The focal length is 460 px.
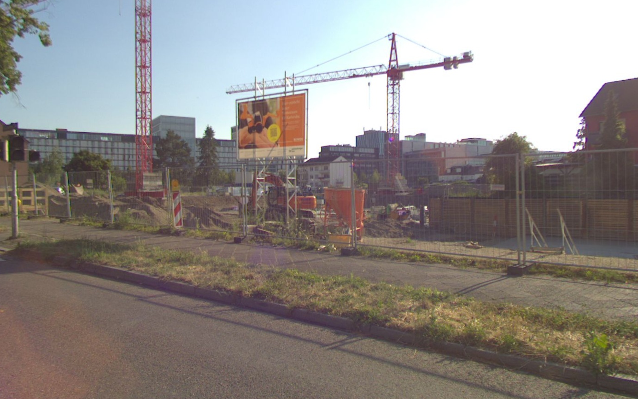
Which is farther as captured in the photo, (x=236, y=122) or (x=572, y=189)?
(x=572, y=189)

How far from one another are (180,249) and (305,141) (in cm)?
547

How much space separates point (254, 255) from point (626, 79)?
199 feet

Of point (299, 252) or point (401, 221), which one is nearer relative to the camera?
point (299, 252)

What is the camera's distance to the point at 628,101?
50576 millimetres

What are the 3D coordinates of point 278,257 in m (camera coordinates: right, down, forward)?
(-0.84, 1.16, 9.45)

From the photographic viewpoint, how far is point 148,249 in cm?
1053

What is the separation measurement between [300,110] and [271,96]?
132cm

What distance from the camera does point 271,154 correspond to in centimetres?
1500

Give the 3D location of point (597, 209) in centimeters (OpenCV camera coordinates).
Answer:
(2203, 74, 3722)

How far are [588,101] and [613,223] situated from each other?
24.1m

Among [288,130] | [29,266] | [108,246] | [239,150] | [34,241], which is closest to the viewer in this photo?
[29,266]

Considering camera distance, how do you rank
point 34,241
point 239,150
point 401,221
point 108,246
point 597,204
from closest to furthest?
point 108,246
point 34,241
point 239,150
point 597,204
point 401,221

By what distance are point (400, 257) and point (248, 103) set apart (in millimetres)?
8523

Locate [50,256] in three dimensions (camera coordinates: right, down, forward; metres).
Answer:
(-6.08, 1.25, 10.22)

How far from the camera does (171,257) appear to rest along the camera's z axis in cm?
919

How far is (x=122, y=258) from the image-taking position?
365 inches

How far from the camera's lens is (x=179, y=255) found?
30.2ft

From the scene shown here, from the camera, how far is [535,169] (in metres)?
42.4

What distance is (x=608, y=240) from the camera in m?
36.1

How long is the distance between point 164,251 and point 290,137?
5.88m

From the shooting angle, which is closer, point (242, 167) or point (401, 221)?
point (242, 167)

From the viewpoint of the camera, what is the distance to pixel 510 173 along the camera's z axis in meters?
41.8
